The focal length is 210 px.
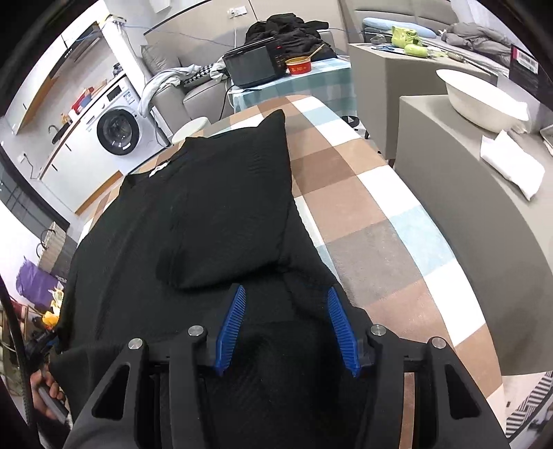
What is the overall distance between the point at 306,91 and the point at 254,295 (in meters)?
1.025

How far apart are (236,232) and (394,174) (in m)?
0.191

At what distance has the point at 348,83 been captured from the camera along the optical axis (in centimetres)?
82.3

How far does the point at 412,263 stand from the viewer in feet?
0.540

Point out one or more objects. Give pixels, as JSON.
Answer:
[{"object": "white basin", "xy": [483, 100]}, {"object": "grey counter", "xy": [466, 193]}]

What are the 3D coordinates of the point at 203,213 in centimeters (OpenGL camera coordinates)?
(-10.0, 3.2, -24.5)

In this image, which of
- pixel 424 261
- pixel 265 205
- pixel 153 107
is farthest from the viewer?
pixel 153 107

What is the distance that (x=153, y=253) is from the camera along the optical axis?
0.801 ft

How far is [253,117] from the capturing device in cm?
40.2

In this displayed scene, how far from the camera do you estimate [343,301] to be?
0.330ft

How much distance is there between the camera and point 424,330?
133 millimetres

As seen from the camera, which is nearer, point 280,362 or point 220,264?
point 280,362

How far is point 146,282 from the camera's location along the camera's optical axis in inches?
8.79

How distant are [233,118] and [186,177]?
0.711 feet

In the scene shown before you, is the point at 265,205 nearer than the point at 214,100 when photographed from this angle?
Yes

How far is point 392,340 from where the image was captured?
6.9 centimetres

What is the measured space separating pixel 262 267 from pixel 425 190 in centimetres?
26.2

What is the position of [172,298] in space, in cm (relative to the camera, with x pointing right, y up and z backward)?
(-12.1, -6.4, -19.9)
